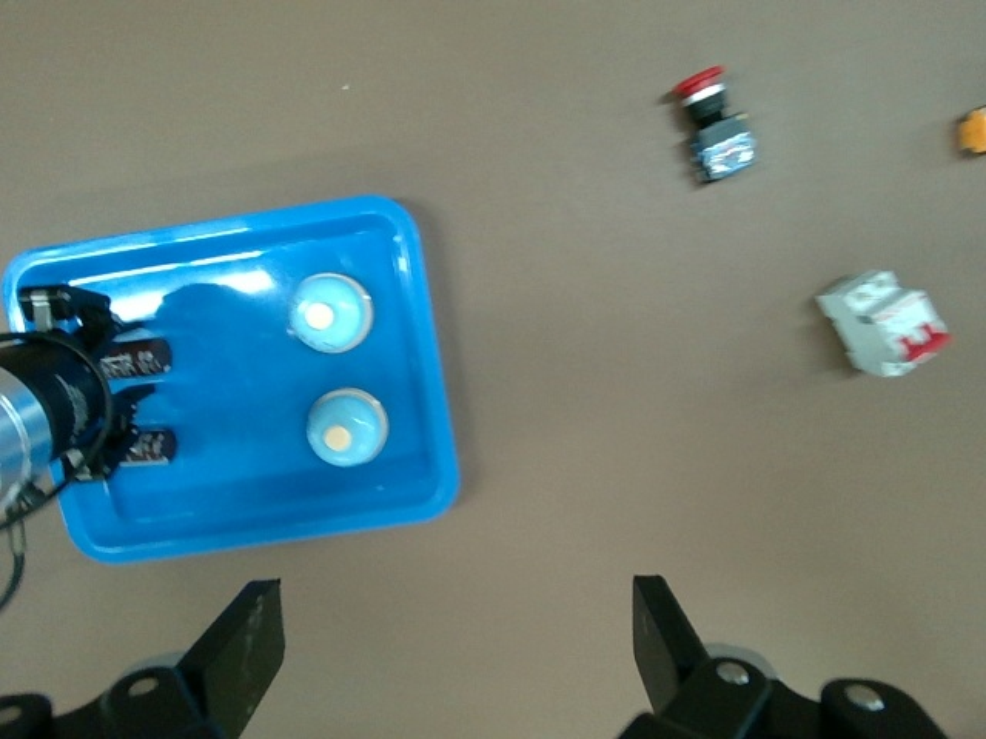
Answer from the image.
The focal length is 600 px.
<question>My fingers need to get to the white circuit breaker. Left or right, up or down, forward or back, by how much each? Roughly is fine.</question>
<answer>Right by 12 inches; up by 2 inches; forward by 11 inches</answer>
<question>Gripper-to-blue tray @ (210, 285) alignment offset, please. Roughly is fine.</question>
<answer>Left by 9 inches; up by 4 inches</answer>
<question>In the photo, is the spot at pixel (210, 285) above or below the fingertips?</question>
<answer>Above</answer>
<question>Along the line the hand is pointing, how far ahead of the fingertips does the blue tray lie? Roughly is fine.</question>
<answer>13 inches</answer>
